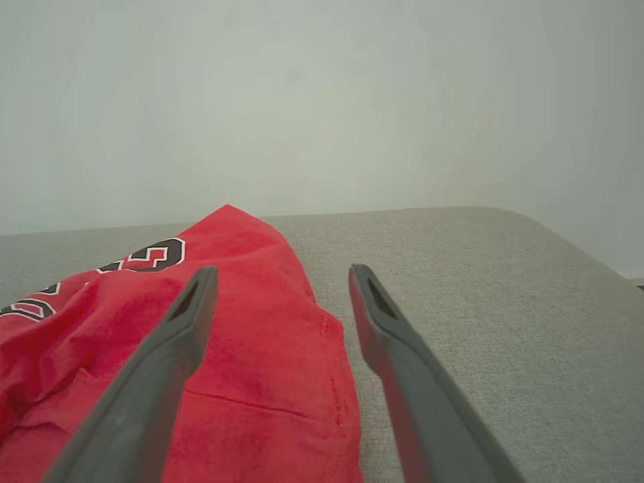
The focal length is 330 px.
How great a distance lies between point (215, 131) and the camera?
59.7cm

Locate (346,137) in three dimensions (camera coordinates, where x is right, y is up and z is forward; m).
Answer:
(0.044, 0.190, 0.621)

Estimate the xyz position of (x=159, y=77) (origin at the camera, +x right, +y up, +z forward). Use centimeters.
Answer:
(-27.7, 28.0, 55.4)

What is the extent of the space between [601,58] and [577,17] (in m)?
0.086

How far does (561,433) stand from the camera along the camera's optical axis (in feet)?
0.621

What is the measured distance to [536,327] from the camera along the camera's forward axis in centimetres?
26.5

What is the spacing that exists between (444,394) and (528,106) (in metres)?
0.707

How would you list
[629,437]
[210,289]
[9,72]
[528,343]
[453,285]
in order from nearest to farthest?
[210,289] → [629,437] → [528,343] → [453,285] → [9,72]

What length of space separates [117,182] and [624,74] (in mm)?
948

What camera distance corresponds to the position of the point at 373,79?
0.587 m

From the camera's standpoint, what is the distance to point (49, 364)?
19.1 cm

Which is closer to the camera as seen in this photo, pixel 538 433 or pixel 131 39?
pixel 538 433

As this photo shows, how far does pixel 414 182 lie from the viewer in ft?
2.181

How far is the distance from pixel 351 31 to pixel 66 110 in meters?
0.514

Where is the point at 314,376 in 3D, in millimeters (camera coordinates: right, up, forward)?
(-5, -87, 205)

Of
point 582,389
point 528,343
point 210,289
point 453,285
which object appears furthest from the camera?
point 453,285

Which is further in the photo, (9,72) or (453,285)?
(9,72)

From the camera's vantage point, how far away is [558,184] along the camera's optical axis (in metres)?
0.686

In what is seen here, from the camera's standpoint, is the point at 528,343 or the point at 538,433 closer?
the point at 538,433

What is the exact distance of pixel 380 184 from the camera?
66.1cm

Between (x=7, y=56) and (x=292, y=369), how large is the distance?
28.50 inches

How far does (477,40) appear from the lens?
575 mm

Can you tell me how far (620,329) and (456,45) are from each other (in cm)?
50.1
